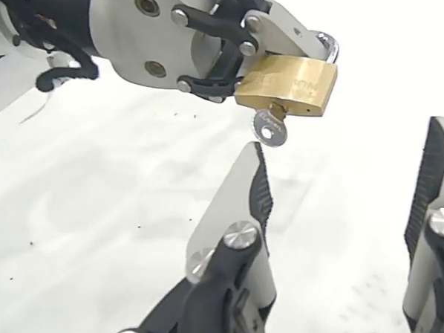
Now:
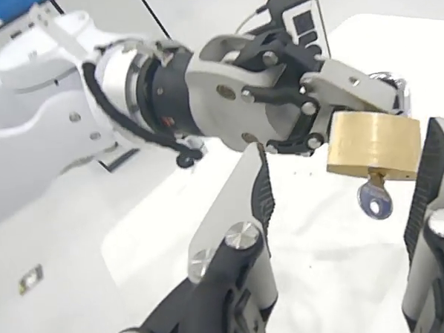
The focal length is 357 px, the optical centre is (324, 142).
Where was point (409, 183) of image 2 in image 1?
[310, 132]
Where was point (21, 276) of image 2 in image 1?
out of view
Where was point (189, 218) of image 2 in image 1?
[35, 159]
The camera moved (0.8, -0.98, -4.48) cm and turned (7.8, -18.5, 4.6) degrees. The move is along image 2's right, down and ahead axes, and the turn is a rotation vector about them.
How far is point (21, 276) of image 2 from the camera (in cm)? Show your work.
In image 1: out of view, so can't triangulate
Depth ≈ 171.8 cm
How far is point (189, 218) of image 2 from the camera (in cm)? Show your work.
In image 1: (35, 159)
Lens distortion: too large to triangulate
Depth ≈ 47.1 cm
